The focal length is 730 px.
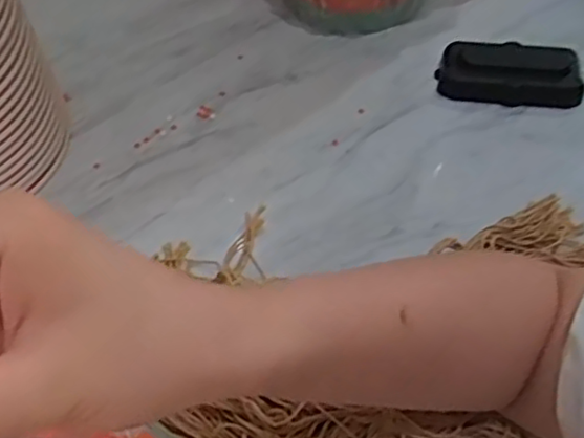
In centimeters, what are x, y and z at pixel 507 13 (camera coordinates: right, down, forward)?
(18.7, -17.8, 63.1)

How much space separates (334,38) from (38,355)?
1.518ft

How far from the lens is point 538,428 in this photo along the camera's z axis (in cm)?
39.3

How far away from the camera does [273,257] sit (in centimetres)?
50.2

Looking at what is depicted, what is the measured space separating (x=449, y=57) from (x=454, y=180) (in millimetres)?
105

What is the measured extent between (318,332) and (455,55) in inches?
14.55

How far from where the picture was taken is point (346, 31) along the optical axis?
0.611m

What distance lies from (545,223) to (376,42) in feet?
0.677

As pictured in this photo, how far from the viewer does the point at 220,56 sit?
0.615 meters

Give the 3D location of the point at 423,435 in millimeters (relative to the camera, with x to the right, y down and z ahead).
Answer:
(73, 121, 408)

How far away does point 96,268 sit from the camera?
21.3 cm

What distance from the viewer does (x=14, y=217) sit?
0.664 feet

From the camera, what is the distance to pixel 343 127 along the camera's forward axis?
56.6cm

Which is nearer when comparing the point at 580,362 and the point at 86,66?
the point at 580,362

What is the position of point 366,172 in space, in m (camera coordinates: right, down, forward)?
(0.057, -0.036, 0.555)

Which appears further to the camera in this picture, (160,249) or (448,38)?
(448,38)

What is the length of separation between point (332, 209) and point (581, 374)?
240mm

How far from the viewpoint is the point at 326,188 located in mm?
543

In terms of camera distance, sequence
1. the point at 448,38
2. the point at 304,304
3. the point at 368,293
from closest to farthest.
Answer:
the point at 304,304
the point at 368,293
the point at 448,38

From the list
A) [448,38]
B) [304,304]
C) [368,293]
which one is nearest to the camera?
[304,304]

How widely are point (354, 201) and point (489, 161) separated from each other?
10.8 cm

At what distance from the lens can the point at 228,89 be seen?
600 mm

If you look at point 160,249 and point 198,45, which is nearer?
point 160,249
